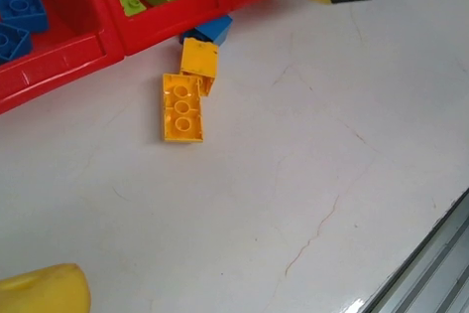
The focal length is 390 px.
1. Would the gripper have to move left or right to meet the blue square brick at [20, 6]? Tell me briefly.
Left, as far as I can tell.
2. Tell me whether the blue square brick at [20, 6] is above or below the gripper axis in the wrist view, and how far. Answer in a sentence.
You need 0.032 m up.
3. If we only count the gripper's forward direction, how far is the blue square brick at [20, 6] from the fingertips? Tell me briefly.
0.261 m forward.
